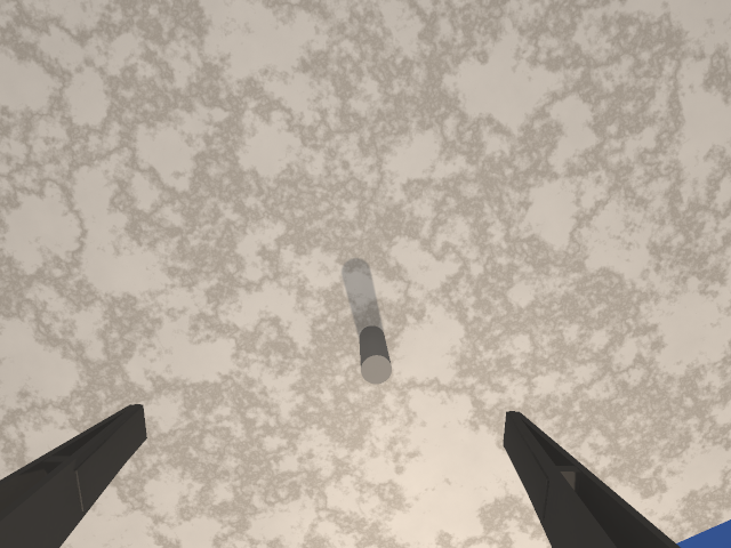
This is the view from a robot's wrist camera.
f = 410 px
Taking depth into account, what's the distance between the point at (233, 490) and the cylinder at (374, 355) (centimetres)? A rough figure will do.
25 cm or so.
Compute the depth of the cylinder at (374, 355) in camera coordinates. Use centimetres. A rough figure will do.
34 cm or so.
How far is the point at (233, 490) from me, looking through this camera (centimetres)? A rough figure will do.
The depth is 44 cm.
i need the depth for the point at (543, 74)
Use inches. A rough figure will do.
The depth is 15 in.
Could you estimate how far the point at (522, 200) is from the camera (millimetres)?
Estimated at 391 mm.
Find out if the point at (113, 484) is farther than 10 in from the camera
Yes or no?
yes
